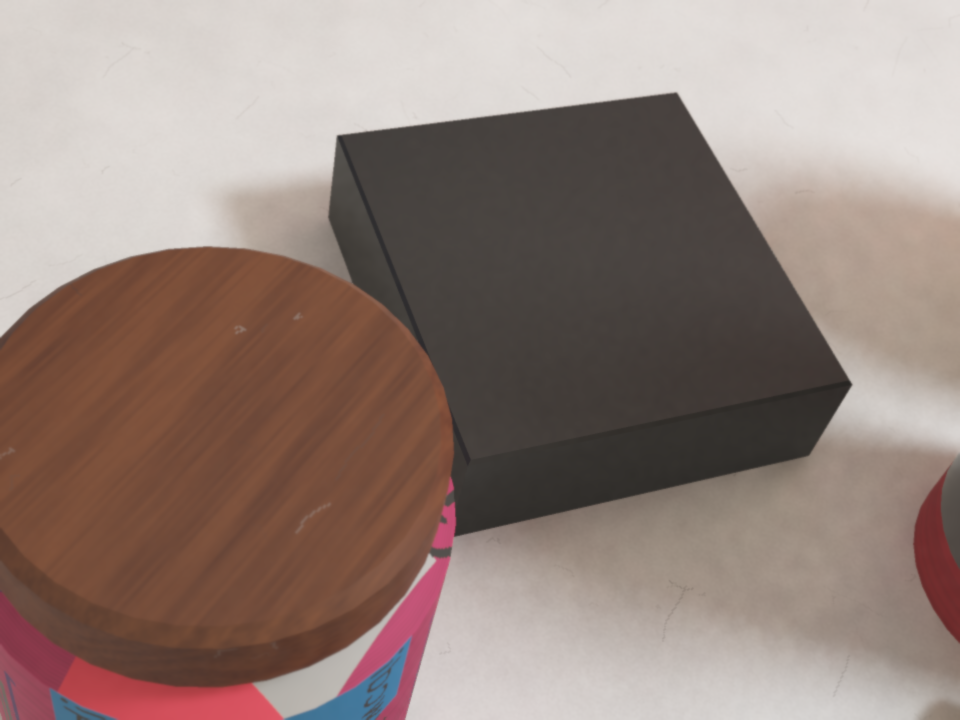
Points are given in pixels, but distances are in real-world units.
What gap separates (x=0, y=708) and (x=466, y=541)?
10.5 centimetres

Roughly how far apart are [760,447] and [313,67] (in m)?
0.158

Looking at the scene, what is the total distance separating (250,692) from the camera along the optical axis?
18.1 cm

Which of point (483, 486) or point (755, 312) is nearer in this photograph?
point (483, 486)

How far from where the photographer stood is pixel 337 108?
1.198 feet

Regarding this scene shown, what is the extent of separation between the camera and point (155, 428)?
0.183m

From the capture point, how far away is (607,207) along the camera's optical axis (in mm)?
317

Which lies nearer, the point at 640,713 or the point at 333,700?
the point at 333,700

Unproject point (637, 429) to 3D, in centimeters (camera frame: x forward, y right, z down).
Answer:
(28.1, 3.2, 1.4)

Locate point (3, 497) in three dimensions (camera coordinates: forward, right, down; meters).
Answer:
(0.174, -0.059, 0.017)

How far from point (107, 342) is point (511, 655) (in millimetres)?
121

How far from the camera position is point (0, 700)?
0.690 ft

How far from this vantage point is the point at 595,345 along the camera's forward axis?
0.292m

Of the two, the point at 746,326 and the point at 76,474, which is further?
the point at 746,326

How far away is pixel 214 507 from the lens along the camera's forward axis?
0.178 m

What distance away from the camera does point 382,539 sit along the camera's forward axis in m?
0.179

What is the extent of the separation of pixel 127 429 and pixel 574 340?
0.128m
